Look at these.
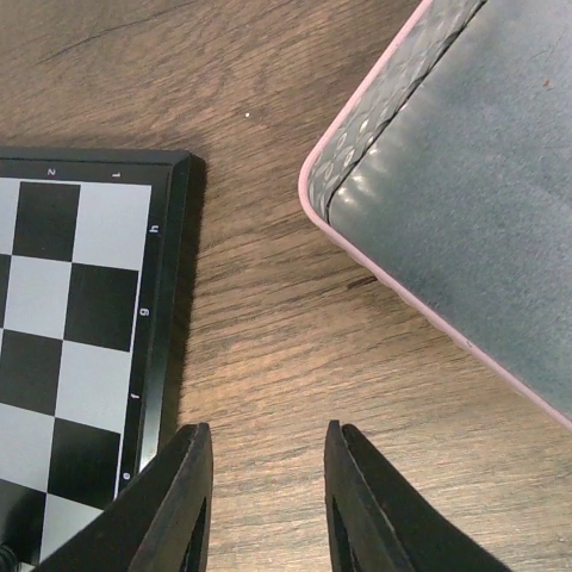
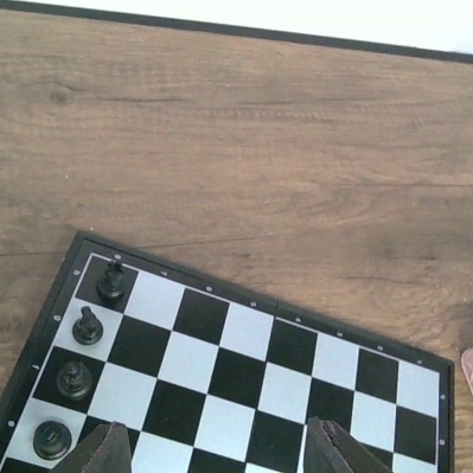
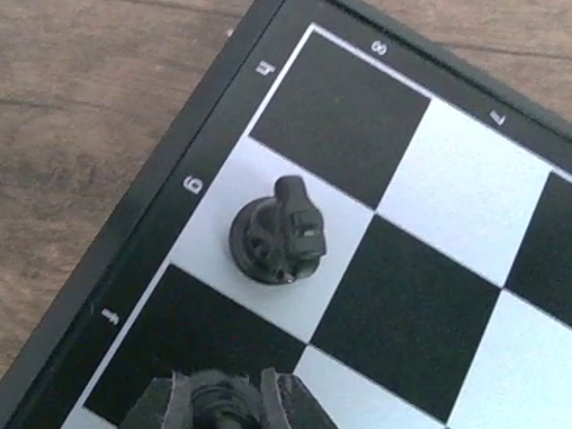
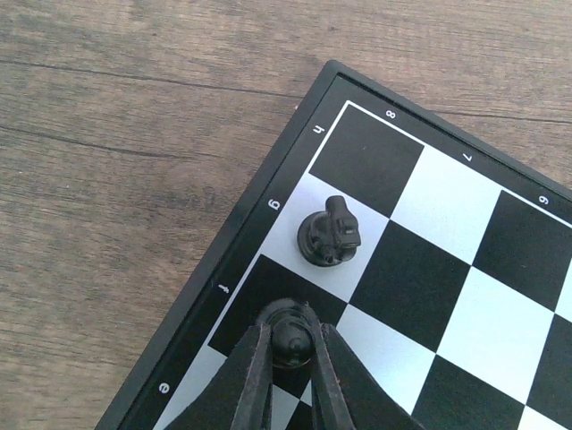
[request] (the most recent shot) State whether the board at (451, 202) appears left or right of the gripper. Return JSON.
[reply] {"value": "right"}
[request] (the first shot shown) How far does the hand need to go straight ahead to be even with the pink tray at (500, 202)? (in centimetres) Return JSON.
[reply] {"value_cm": 7.9}
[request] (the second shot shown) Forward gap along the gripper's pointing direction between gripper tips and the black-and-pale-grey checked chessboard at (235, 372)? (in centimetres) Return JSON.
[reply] {"value_cm": 16.9}
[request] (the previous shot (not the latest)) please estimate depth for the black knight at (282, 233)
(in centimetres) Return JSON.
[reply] {"value_cm": 10.0}
